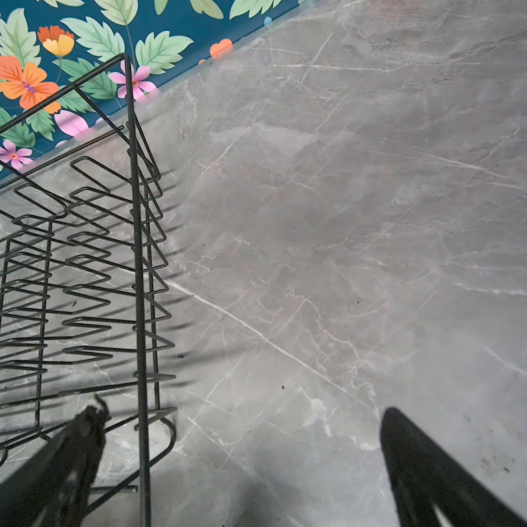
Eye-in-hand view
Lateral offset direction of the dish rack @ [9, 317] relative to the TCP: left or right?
Going by the photo, left.
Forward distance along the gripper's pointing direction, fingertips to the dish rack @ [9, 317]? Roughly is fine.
26 centimeters.
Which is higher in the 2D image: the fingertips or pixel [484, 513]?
In the 2D image, the fingertips appear higher than pixel [484, 513].
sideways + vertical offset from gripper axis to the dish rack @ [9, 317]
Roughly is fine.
Shift 30 centimeters left and 16 centimeters down.
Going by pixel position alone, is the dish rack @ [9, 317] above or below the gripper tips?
The dish rack @ [9, 317] appears above the gripper tips in the picture.
